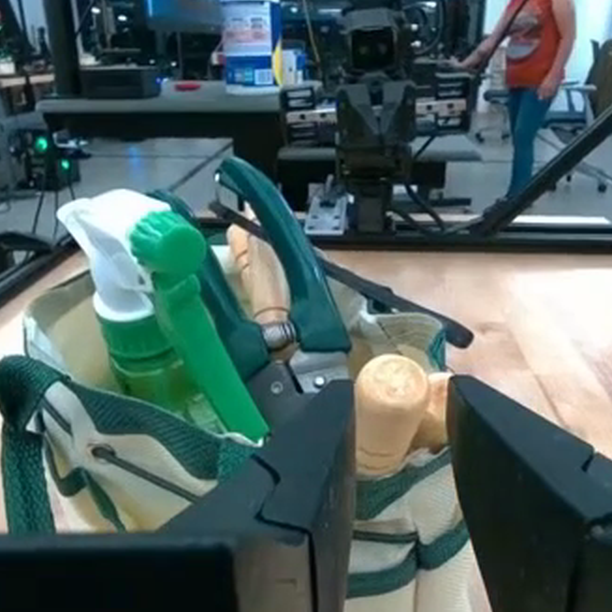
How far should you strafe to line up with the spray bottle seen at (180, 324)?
5.6 cm left
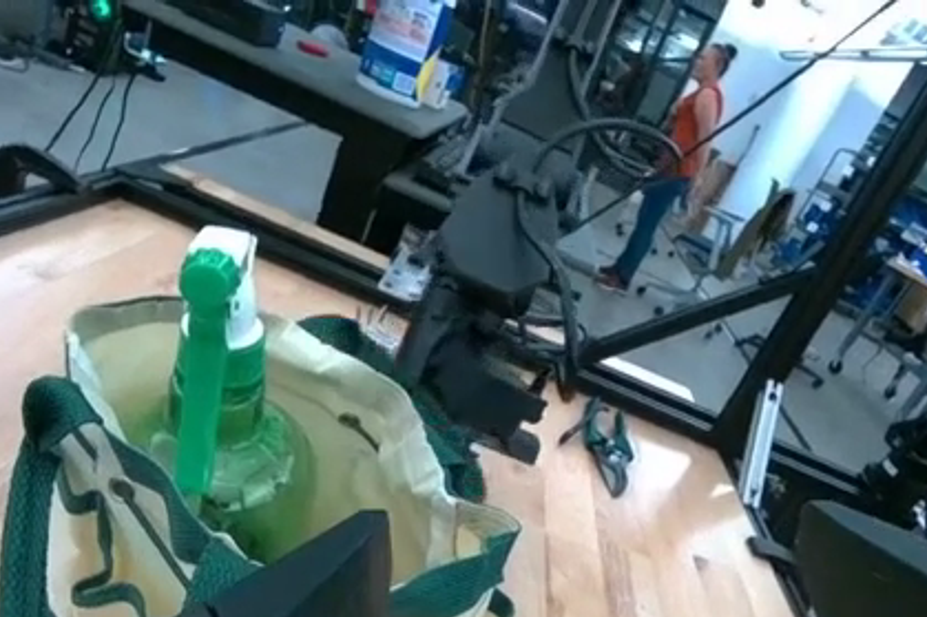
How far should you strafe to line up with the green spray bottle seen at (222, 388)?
10.7 cm left
